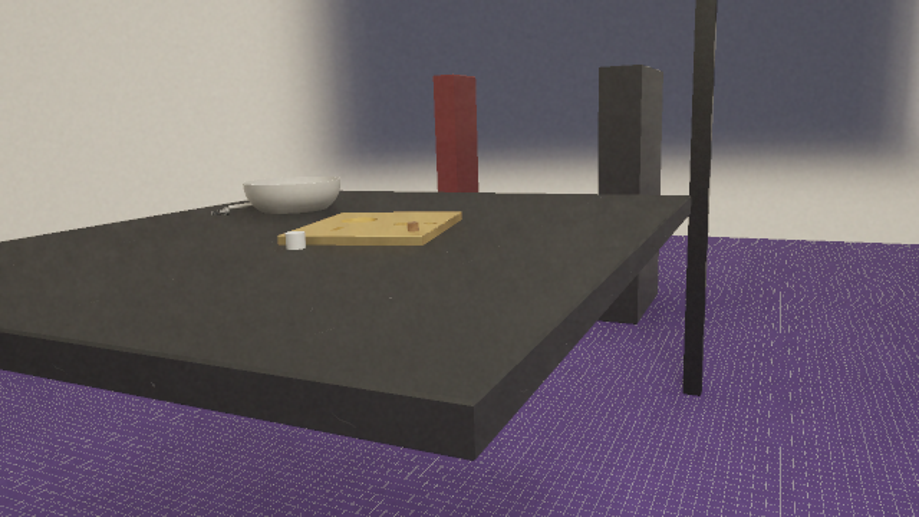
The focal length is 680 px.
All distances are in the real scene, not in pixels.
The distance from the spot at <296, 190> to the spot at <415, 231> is 311 millimeters.
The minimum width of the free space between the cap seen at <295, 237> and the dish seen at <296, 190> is 268 millimeters.
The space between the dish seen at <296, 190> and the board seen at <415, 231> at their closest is 96 millimeters.
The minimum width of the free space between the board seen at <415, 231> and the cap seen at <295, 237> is 10 millimeters.
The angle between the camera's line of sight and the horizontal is 11°.
